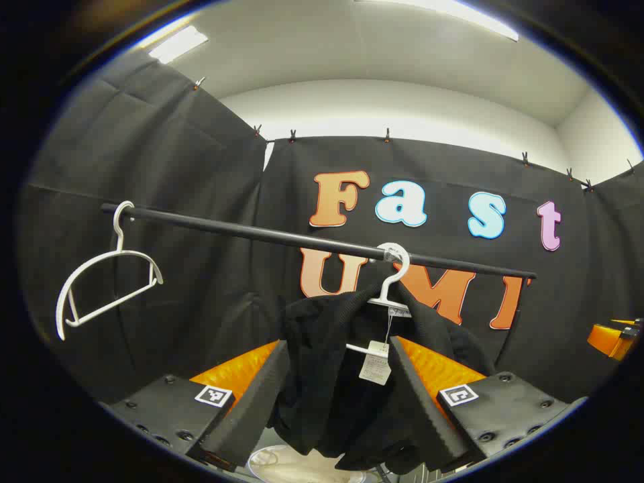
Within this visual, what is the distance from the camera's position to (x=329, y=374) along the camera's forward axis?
0.871ft

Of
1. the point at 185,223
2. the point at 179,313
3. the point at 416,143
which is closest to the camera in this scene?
the point at 185,223

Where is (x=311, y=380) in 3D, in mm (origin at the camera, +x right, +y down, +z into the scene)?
(-22, 256, 280)

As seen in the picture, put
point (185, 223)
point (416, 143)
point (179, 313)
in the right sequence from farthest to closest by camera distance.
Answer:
point (416, 143)
point (179, 313)
point (185, 223)

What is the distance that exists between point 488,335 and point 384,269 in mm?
627

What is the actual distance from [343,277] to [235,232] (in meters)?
0.675

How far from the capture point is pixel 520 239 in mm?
653

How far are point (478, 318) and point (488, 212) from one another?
20.96 inches

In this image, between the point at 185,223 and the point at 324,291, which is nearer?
the point at 185,223

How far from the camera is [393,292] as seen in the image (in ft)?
0.908

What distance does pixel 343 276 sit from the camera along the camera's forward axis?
0.880 metres

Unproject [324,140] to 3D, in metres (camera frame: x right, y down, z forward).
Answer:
(0.004, -0.647, 1.089)

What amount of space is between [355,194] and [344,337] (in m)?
0.768

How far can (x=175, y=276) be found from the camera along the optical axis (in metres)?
0.627

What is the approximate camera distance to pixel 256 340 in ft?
3.135

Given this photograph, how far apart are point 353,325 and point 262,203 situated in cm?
94.5

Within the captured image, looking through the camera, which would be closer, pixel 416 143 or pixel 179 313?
pixel 179 313

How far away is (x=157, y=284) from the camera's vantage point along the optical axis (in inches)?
21.49

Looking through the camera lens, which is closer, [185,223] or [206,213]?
[185,223]

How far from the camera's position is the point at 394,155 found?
91.9cm

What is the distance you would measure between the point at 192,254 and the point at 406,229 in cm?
84.5

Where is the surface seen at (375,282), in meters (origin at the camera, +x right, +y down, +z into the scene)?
(0.212, 0.184, 0.822)

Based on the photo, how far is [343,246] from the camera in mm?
275
